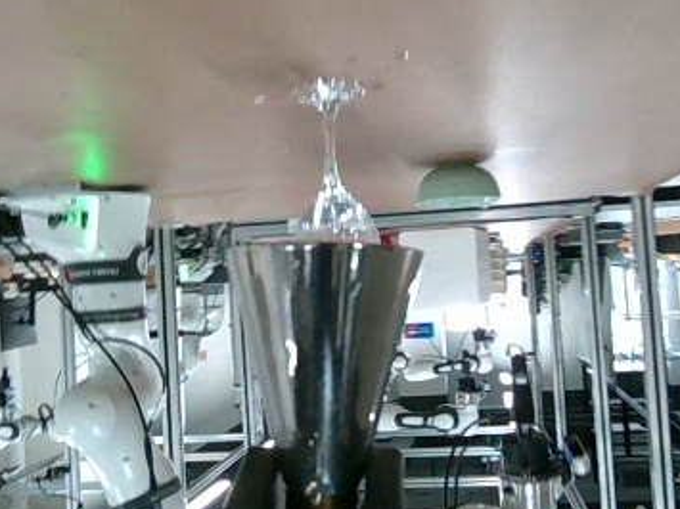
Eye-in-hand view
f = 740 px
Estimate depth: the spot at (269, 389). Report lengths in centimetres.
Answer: 14.8 cm.
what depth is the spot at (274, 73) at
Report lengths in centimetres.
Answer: 58.7 cm.
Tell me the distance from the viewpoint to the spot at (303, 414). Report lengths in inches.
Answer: 5.7 in.
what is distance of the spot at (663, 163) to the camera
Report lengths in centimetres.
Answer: 124.9 cm.
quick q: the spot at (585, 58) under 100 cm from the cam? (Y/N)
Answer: Y.
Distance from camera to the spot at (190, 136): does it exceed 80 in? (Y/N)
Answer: N.
